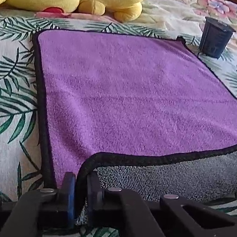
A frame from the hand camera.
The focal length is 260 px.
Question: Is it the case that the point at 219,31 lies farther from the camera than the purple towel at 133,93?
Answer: yes

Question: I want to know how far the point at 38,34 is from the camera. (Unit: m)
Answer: ~0.358 metres

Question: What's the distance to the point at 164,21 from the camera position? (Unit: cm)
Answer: ~61.1 centimetres

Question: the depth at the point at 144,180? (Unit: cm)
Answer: ~18.0 centimetres

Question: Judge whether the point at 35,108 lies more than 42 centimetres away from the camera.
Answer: no

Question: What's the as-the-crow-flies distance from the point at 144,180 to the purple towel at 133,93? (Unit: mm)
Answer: ~133 millimetres

